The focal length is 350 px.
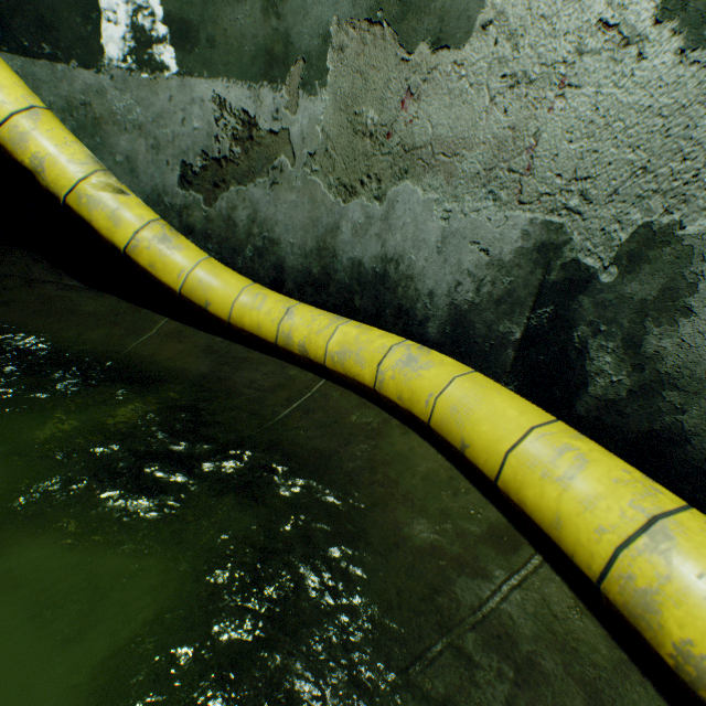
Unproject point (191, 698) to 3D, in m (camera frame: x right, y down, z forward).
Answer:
(-0.52, 1.11, 1.13)

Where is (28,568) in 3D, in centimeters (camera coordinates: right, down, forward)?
(-129, 86, 140)

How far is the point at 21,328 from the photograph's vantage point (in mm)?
2898

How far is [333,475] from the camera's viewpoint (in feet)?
6.32

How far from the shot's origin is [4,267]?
3322 mm

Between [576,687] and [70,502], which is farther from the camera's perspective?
[70,502]

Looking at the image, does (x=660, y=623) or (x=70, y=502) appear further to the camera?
(x=70, y=502)

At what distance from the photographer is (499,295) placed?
192 cm

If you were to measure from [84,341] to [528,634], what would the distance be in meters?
3.43

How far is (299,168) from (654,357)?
100.0 inches

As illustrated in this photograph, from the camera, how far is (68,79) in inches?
114

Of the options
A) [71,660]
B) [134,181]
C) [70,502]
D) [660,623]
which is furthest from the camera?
[134,181]

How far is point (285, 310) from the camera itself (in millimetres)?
2621

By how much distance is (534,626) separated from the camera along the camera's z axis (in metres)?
1.23

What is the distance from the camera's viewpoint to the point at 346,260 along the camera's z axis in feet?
8.84

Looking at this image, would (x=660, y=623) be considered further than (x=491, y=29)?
No

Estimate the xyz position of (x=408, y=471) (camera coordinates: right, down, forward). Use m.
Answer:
(0.30, 0.63, 1.88)

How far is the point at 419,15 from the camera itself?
6.72ft

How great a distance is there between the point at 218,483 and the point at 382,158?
2.24 metres

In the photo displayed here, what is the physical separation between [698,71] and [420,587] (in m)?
2.14

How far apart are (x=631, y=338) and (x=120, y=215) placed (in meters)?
3.15

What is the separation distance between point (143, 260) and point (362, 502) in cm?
234

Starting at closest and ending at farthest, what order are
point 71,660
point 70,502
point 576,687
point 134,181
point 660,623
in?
point 660,623 < point 576,687 < point 71,660 < point 70,502 < point 134,181
